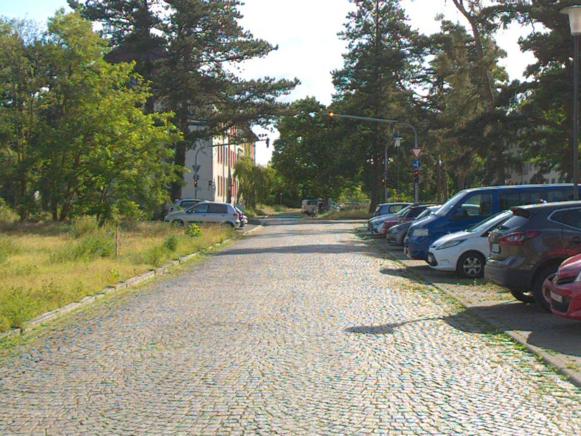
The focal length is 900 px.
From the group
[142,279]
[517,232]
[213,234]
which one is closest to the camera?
[517,232]

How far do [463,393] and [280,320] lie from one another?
480 centimetres

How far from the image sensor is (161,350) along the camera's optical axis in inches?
386

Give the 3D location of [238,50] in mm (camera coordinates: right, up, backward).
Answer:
(-3703, 11471, -65077)

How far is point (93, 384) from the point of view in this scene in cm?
801

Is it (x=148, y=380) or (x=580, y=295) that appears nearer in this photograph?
(x=148, y=380)

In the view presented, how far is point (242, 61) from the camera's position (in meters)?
68.0

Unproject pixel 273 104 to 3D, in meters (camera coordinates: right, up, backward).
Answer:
(-1.28, 8.17, -68.34)

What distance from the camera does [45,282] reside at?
54.4ft

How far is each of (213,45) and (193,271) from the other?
45649 mm

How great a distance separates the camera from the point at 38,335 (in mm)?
11469

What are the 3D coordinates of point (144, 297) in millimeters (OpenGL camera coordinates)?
(-2486, -1291, -15673)

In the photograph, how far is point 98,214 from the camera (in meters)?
44.5

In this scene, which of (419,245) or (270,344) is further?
(419,245)

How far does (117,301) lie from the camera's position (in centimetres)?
1518

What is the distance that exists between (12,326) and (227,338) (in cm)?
290

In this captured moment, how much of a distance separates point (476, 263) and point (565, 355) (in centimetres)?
1027

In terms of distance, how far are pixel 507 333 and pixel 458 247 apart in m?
8.46

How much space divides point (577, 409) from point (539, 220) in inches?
257

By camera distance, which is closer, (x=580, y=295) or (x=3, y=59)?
(x=580, y=295)

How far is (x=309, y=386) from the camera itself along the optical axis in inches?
303

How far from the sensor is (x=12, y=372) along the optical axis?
8.75m

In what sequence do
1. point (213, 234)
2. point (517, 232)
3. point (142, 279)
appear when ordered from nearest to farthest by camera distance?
point (517, 232) < point (142, 279) < point (213, 234)
